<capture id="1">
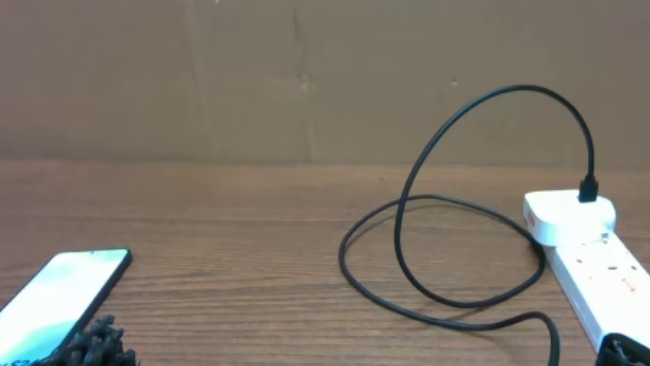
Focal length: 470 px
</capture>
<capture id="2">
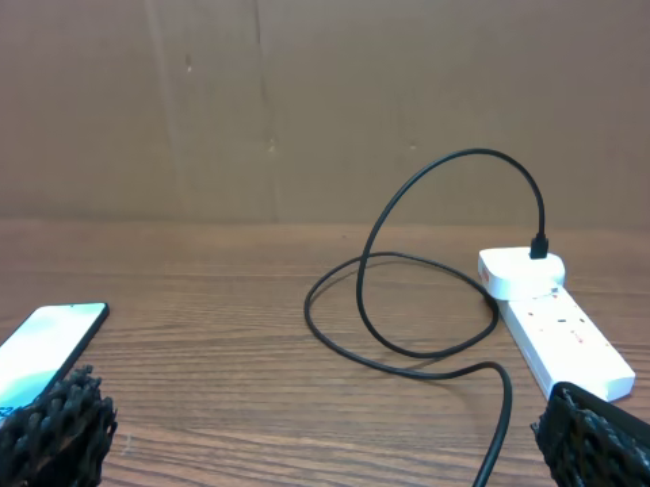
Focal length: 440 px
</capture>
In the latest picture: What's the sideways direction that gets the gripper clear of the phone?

right

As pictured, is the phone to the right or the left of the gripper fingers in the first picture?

left

